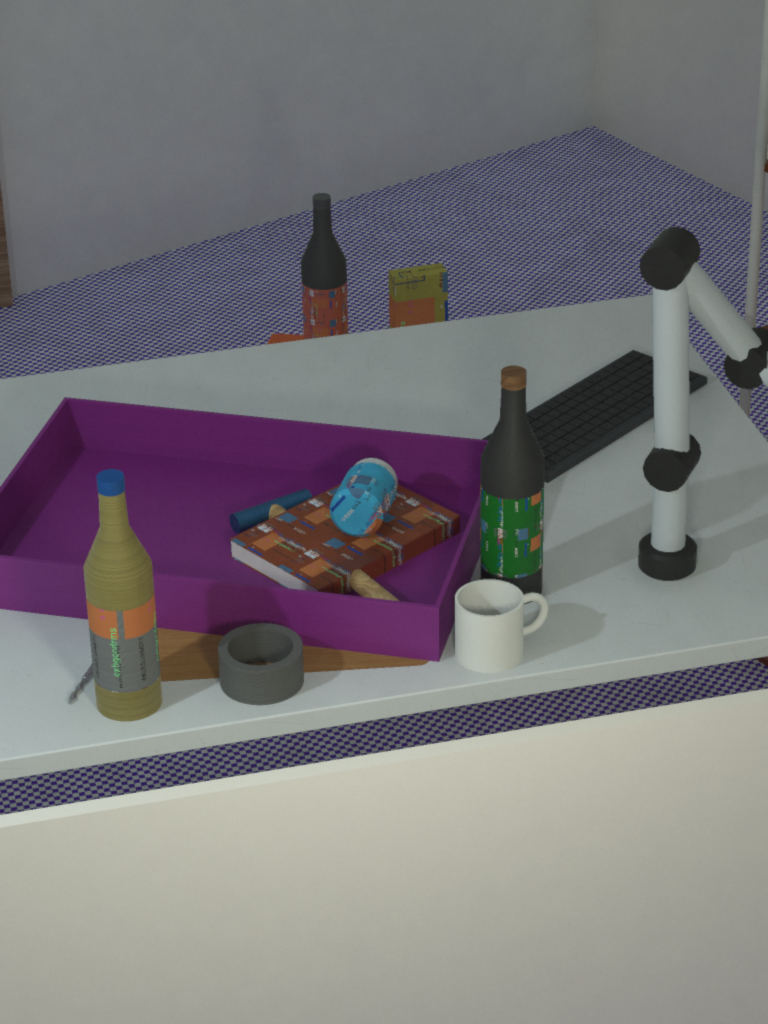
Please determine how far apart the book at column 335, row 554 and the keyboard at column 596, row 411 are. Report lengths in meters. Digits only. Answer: 0.51
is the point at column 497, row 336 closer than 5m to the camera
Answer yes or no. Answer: Yes
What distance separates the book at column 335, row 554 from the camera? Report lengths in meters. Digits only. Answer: 3.10
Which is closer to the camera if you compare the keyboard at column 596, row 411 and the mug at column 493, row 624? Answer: mug
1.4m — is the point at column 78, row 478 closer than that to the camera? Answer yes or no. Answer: No
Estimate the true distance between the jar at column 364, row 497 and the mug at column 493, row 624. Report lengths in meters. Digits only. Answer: 0.29
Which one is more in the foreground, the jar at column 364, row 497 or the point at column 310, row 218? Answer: jar at column 364, row 497
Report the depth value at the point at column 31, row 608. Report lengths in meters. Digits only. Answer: 3.05
